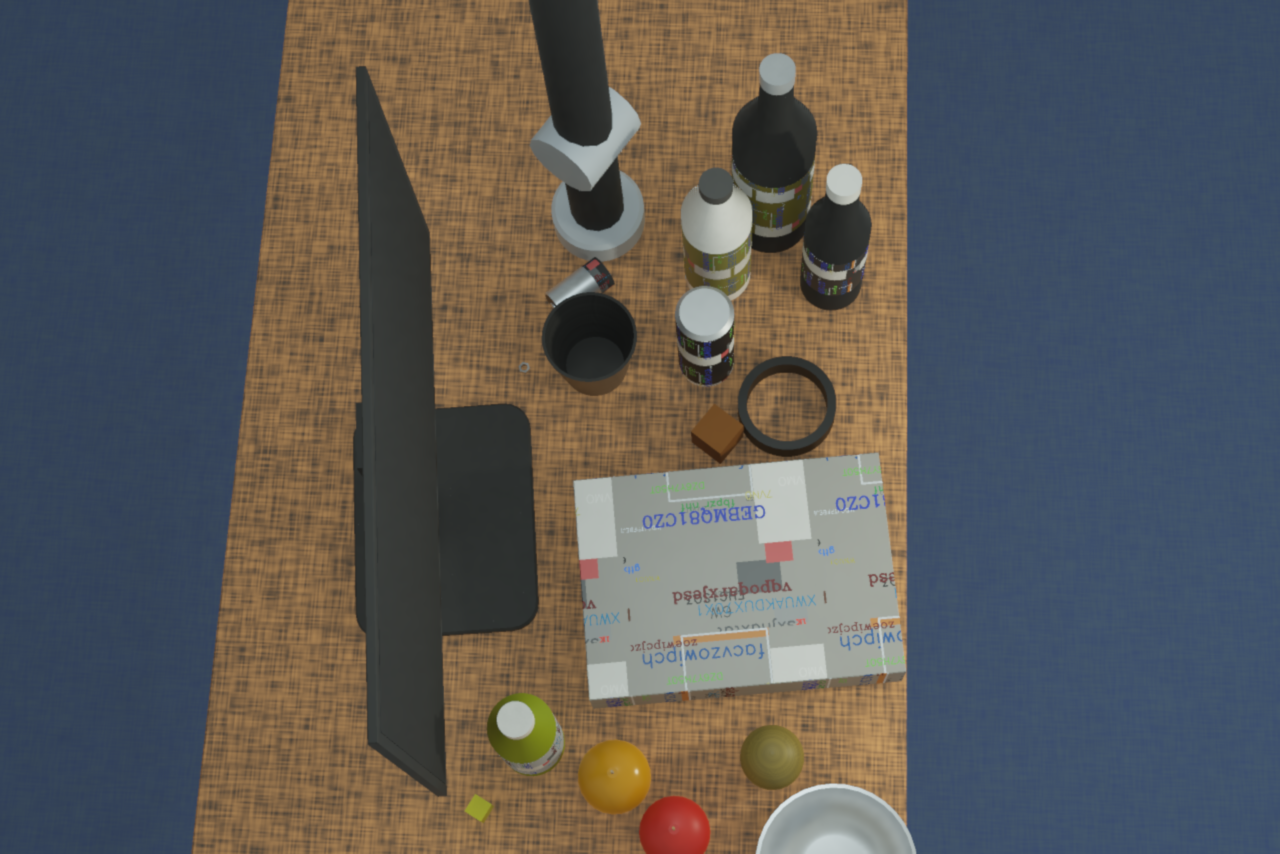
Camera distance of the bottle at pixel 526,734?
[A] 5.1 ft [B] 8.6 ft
[A]

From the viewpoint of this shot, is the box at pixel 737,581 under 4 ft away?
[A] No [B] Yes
[A]

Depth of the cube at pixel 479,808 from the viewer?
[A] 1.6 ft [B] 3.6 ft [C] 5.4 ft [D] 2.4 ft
[C]

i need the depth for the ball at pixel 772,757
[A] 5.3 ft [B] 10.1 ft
[A]

